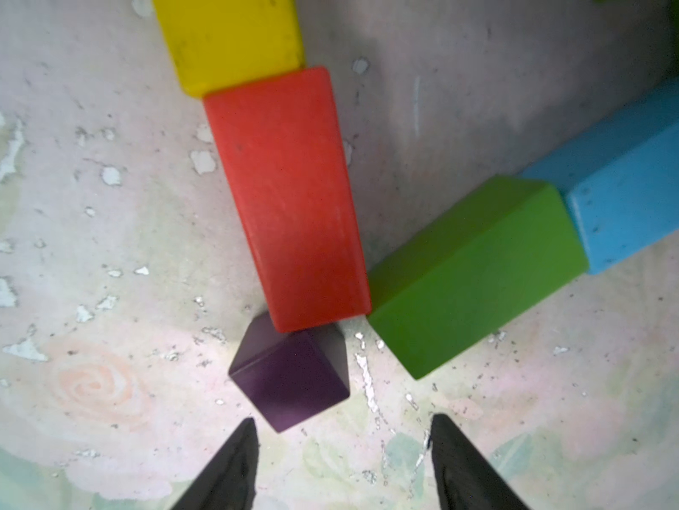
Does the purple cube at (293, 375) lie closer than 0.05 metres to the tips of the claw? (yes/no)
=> yes
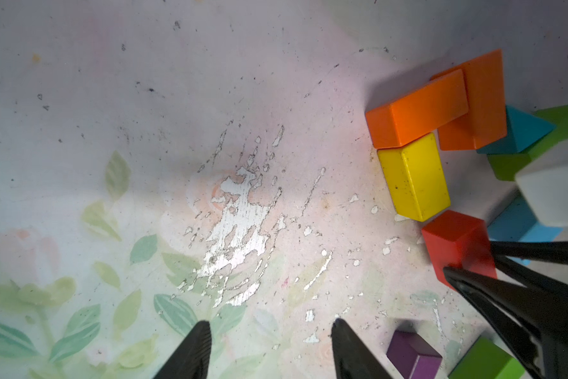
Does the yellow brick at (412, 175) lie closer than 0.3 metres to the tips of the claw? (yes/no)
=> yes
